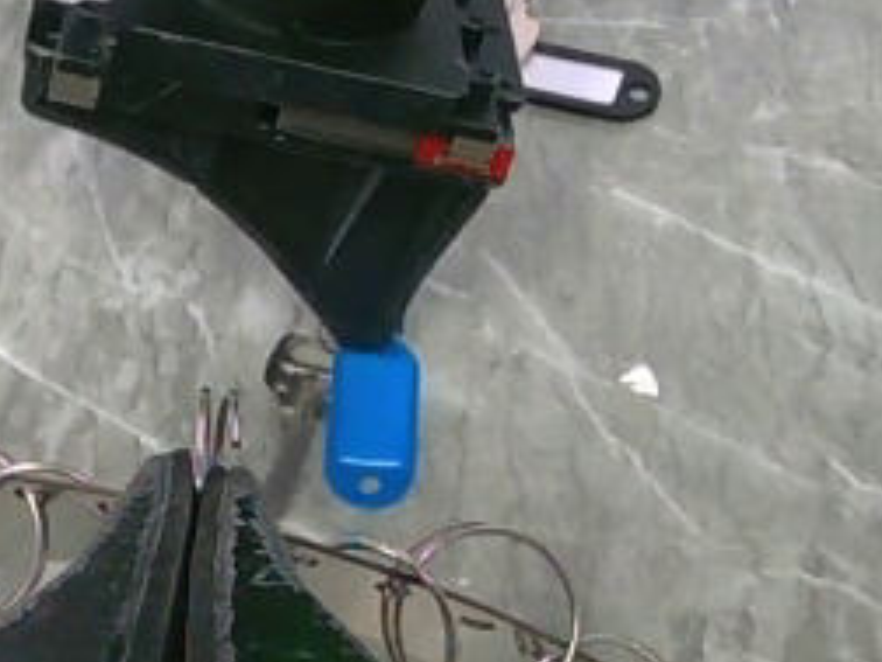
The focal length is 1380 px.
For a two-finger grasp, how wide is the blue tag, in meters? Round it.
0.02 m
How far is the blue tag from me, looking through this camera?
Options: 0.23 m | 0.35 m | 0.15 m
0.35 m
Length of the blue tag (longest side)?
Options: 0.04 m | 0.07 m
0.04 m
